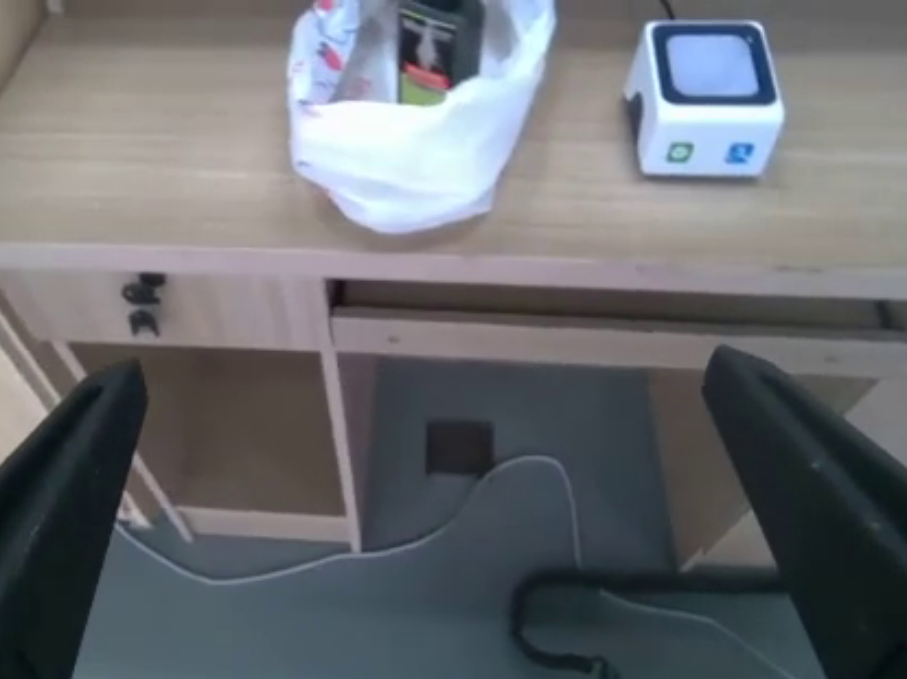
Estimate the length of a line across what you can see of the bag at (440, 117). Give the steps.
True size: about 17.8 cm
Edges: (290, 117), (524, 117)
Size in pixels = 524 - 290 = 234 px
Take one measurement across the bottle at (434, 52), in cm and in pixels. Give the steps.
True size: about 6.3 cm
Edges: (399, 52), (478, 52)
Size in pixels = 478 - 399 = 79 px
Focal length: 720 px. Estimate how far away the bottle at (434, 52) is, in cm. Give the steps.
Depth = focal length * true size / size in pixels = 720 * 6.3 / 79 = 57.4 cm
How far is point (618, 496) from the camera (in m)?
1.21
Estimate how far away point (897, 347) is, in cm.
61.0
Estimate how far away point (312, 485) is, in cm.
110.2
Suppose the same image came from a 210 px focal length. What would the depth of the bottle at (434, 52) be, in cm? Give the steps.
Depth = focal length * true size / size in pixels = 210 * 6.3 / 79 = 16.7 cm
